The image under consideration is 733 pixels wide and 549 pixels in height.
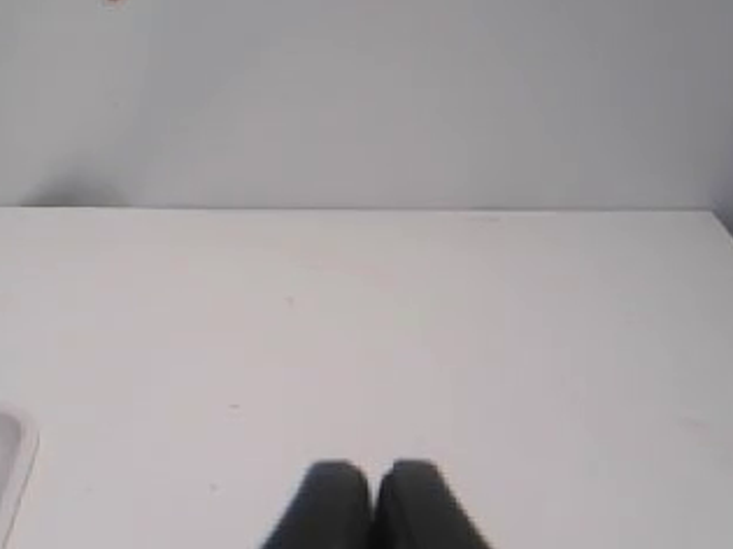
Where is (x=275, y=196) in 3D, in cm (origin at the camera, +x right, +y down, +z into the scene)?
(-5.8, -5.0, 72.8)

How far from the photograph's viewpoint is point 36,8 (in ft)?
2.188

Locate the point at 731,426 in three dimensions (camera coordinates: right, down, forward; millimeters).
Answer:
(162, 68, 513)

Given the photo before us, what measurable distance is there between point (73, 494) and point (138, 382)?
0.088 meters

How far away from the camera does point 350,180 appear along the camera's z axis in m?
0.724

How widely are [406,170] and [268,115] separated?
0.093 meters

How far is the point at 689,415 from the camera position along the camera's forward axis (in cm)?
52.3

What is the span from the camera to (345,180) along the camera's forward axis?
0.724m

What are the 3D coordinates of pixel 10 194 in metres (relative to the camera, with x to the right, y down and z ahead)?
(-0.225, -0.051, 0.724)

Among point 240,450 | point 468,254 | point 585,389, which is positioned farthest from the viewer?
point 468,254

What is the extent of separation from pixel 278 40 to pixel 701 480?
0.357 m

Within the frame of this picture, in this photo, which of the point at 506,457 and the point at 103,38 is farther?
the point at 103,38

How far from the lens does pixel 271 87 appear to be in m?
0.693

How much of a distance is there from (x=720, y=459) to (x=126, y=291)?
318mm

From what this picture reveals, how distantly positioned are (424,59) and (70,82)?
212 mm

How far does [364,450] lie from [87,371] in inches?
5.75

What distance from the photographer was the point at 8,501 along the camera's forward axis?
45.0 cm

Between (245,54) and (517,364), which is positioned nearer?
(517,364)

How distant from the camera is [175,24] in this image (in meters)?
0.673

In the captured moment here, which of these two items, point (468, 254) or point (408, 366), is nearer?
point (408, 366)

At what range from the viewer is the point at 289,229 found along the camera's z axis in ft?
2.317

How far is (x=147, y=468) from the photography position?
0.476m

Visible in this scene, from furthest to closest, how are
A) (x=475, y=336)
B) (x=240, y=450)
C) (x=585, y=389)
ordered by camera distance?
1. (x=475, y=336)
2. (x=585, y=389)
3. (x=240, y=450)
